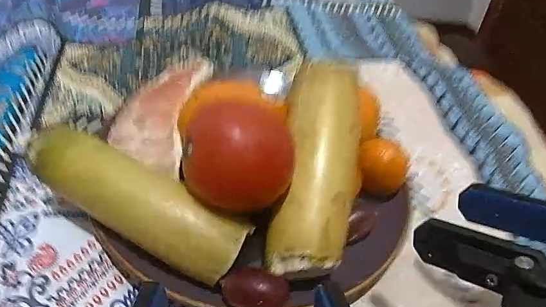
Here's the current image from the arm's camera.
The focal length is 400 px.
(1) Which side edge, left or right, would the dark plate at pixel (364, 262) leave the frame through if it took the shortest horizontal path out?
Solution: right
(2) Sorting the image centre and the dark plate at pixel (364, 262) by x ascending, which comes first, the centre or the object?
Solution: the centre
